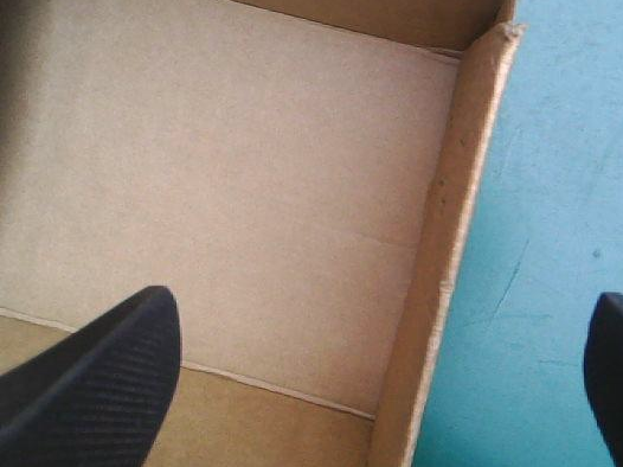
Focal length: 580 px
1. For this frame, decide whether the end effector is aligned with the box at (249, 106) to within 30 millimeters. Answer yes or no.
no
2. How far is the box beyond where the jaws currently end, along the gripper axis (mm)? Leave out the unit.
169
